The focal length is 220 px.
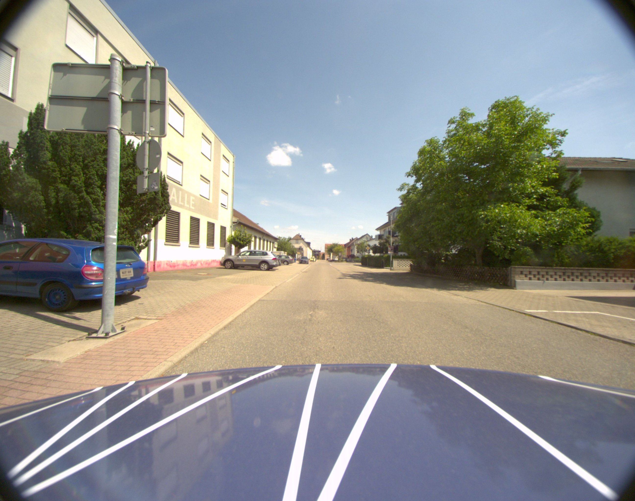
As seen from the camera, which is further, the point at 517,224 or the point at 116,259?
the point at 517,224

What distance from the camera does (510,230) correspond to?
932 centimetres

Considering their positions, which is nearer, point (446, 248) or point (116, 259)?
point (116, 259)

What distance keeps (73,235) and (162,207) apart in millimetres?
2807

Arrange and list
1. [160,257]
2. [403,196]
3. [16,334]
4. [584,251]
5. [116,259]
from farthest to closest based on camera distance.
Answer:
[403,196], [160,257], [584,251], [116,259], [16,334]

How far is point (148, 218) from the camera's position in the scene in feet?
26.2

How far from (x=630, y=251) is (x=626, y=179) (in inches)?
259

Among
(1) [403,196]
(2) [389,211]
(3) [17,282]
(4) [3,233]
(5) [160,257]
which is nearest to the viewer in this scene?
(3) [17,282]

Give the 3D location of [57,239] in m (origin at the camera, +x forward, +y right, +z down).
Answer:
(6.11, -7.16, -0.37)

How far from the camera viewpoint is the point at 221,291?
27.2 feet

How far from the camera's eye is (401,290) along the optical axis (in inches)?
390

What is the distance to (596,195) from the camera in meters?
12.9

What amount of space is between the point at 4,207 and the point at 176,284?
4.73 metres

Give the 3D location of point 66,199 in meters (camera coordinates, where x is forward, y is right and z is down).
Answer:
(5.91, -6.71, -1.41)

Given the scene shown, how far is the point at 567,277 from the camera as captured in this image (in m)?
9.77

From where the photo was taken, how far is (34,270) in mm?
4410

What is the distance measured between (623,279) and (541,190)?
517 cm

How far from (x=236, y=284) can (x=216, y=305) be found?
12.7 feet

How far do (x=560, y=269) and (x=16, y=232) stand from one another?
20424mm

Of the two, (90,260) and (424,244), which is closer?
(90,260)

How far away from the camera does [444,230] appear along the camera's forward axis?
37.7 ft

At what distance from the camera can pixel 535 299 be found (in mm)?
8079

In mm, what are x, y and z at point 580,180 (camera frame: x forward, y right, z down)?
(12927, 15172, -4202)
